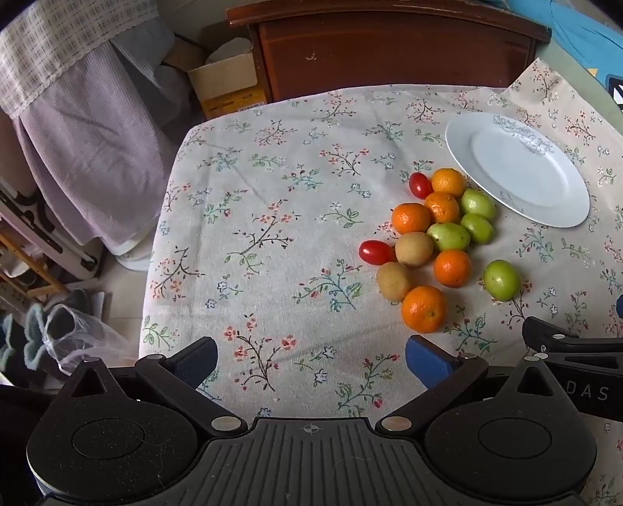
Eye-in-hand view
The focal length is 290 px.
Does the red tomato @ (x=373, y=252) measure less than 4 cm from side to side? Yes
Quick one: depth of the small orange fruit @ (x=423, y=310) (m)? The depth is 0.176 m.
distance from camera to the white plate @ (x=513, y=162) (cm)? 26.9 cm, roughly.
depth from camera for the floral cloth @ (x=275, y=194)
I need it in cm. It's about 27.9 cm away.
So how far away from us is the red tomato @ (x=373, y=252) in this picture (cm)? Looks like 21.7 cm.
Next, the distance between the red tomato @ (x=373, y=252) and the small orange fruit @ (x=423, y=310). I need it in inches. It's about 2.4 in.
